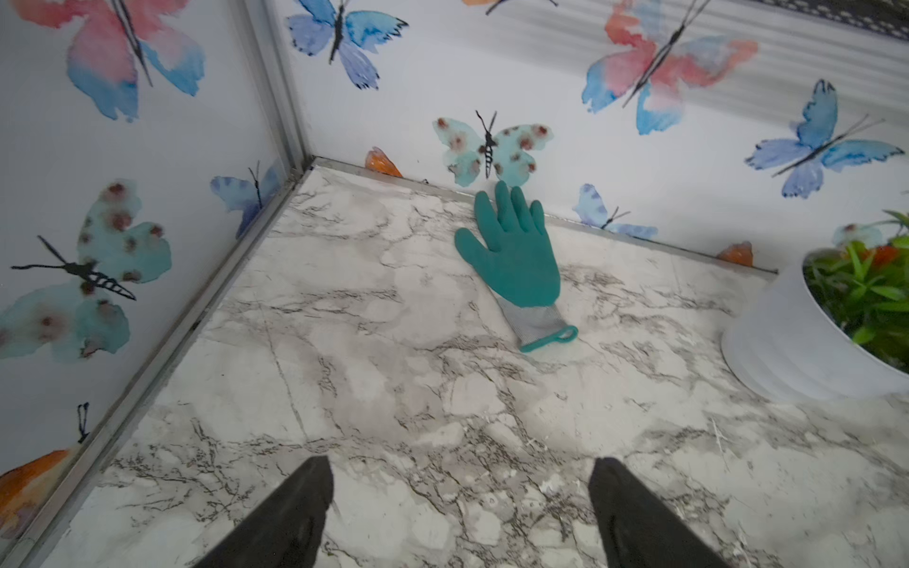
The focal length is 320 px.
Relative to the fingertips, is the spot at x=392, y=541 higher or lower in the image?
lower

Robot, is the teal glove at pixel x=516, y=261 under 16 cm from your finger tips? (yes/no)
no

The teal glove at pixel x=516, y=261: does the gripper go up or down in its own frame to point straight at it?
down

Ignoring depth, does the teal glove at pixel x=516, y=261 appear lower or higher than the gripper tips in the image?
higher

